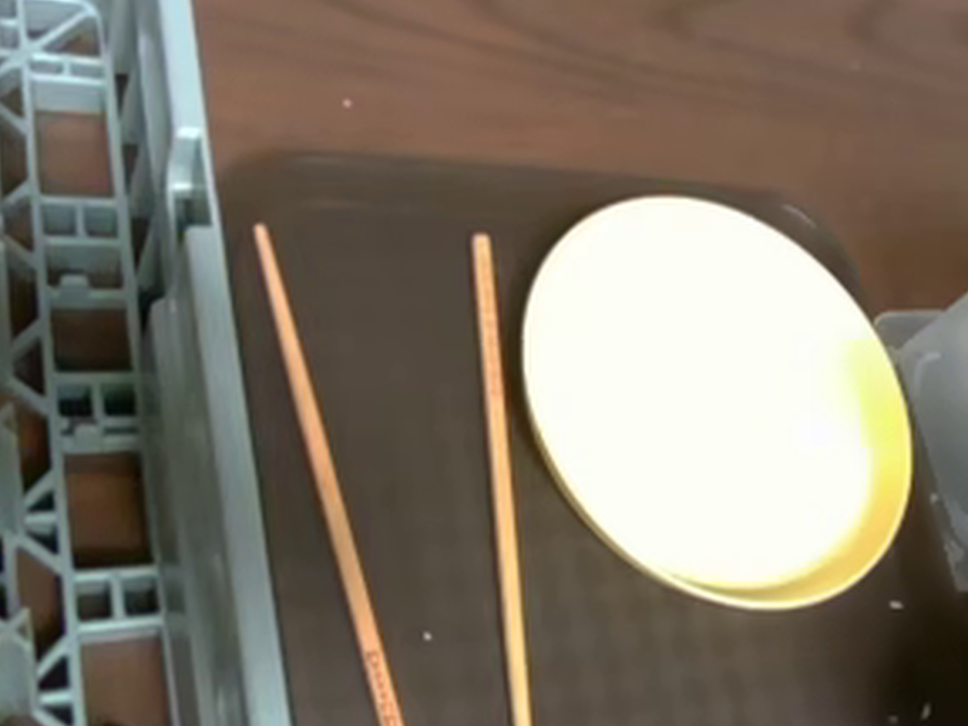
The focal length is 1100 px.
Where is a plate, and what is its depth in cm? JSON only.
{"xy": [720, 418], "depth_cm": 46.6}
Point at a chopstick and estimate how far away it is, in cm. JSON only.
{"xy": [273, 277], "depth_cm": 40.3}
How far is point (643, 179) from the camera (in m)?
0.500
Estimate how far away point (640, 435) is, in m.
0.447
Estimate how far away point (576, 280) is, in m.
0.450
